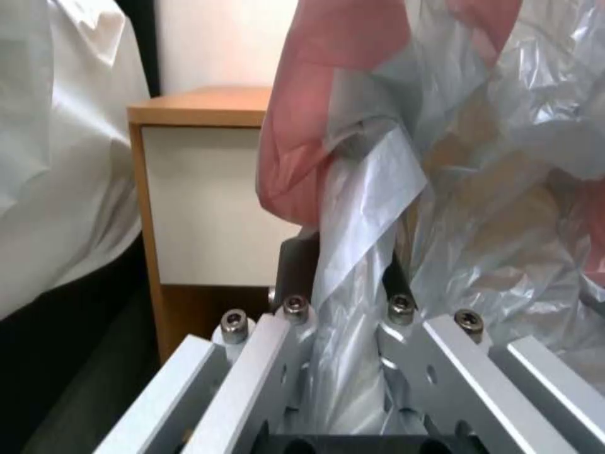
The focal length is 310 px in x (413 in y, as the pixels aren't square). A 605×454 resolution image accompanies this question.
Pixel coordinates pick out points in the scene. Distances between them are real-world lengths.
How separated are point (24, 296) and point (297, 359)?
25.2 cm

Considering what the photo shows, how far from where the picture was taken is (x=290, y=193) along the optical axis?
13.1 centimetres

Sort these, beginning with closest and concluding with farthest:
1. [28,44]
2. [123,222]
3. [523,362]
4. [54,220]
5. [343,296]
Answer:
1. [523,362]
2. [343,296]
3. [28,44]
4. [54,220]
5. [123,222]

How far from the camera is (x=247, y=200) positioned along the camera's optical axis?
0.333 meters

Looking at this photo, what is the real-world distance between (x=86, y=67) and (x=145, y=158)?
0.126 meters

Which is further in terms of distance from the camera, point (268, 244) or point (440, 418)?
point (268, 244)

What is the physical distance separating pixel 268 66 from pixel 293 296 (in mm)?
564

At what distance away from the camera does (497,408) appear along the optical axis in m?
0.064

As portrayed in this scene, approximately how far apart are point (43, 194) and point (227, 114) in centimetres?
15.9

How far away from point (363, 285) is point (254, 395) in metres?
0.048

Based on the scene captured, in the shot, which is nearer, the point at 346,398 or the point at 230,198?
the point at 346,398

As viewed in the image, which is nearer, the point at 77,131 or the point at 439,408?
the point at 439,408

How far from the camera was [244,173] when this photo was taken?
32.3cm

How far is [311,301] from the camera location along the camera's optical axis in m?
0.110

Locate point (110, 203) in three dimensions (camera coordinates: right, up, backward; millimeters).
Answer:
(-210, 18, -337)

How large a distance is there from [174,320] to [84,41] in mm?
274

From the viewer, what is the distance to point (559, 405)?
2.66 inches

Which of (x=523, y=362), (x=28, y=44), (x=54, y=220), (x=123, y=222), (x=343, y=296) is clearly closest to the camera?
(x=523, y=362)

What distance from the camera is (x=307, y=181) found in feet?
0.424

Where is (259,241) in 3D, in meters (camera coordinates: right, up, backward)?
(-0.048, -0.013, -0.348)

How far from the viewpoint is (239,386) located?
7.2 centimetres

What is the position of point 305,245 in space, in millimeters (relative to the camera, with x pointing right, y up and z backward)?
(2, -6, -134)

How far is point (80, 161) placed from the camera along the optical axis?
31.0 cm
